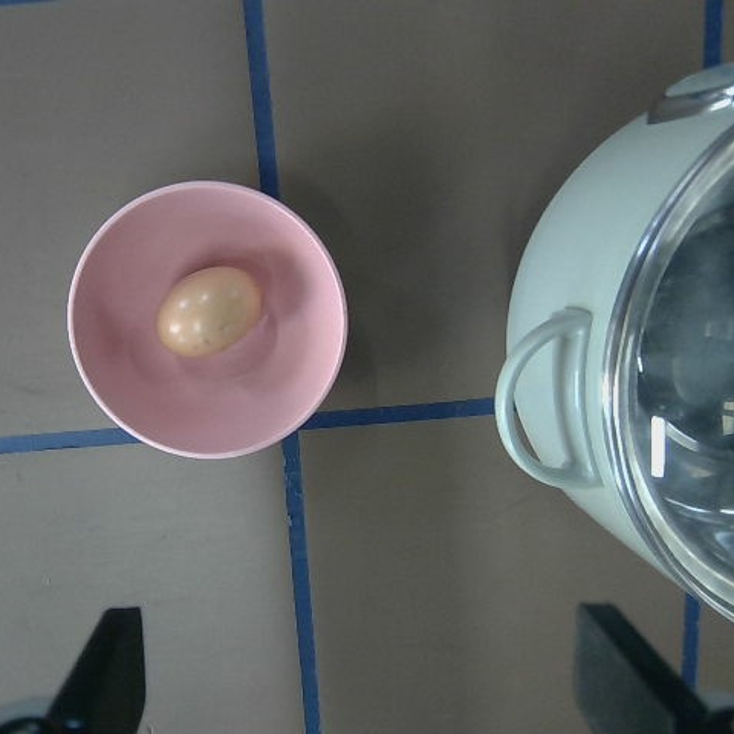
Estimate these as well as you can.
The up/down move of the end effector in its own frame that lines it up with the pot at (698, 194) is 11.1 cm up.
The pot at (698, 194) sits 21.0 cm from the gripper's fingertips.
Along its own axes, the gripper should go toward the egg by 5.7 cm to the left and 6.8 cm up.
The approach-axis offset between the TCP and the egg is 20.7 cm.
